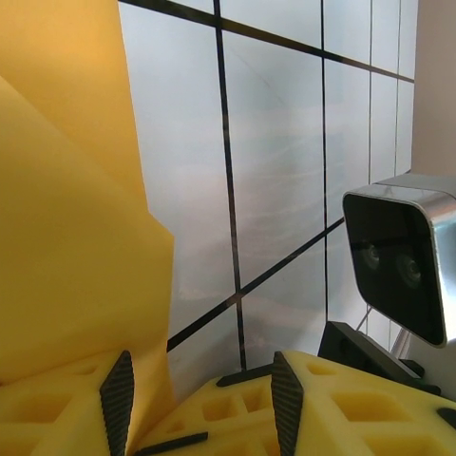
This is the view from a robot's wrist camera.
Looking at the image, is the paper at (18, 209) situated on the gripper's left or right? left
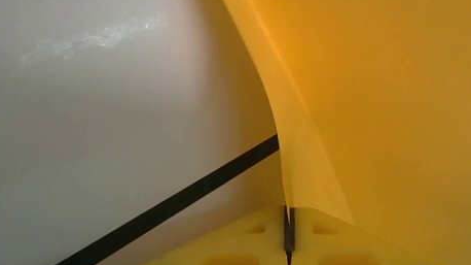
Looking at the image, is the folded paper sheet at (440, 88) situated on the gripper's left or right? right
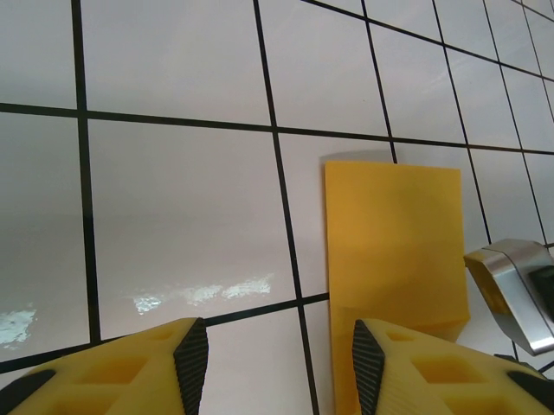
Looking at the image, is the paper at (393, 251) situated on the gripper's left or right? right
